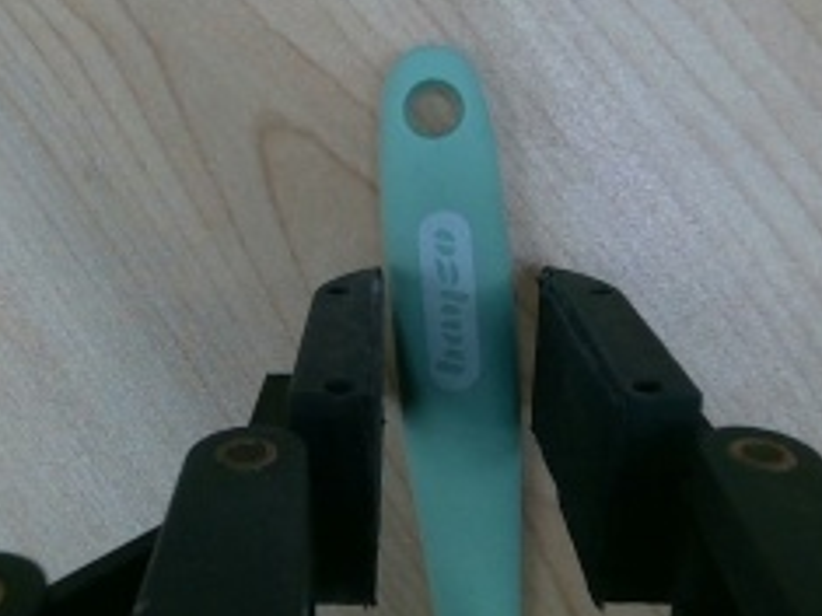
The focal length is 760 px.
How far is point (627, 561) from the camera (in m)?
0.074
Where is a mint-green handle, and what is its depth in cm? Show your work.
Pixel: (445, 253)
Endpoints: (400, 380), (515, 370)
Size in the image = √((515 - 400)² + (380 - 370)²) = 115 px
Actual size ≈ 1.4 cm
Depth = focal length · actual size / size in the image = 760 · 1.4 / 115 = 9.3 cm
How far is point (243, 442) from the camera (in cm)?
6.9
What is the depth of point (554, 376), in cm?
8.6
